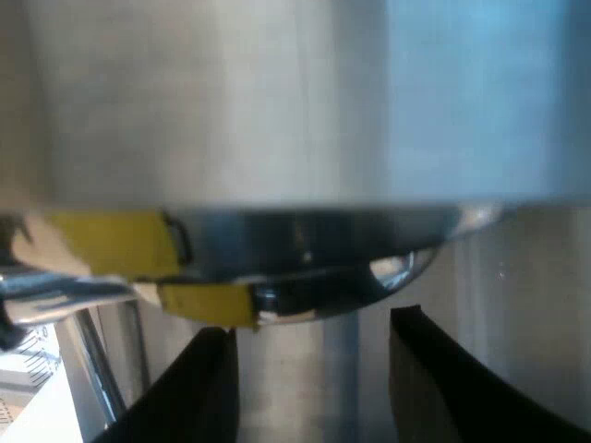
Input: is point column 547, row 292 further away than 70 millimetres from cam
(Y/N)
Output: Y
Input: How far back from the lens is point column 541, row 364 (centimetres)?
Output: 17.8
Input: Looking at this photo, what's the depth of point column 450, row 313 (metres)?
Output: 0.175
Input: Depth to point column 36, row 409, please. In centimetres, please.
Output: 27.5
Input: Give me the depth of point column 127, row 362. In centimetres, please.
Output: 19.4
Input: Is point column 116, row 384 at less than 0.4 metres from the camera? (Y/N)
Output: Y
